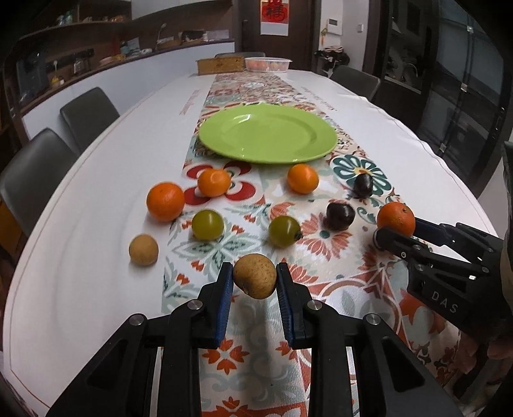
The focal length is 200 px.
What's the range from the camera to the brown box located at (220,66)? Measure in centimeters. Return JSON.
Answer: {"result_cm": 81.6}
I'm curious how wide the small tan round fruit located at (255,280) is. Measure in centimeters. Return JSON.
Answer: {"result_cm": 2.5}
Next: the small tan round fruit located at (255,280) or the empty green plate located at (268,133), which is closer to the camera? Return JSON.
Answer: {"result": "small tan round fruit"}
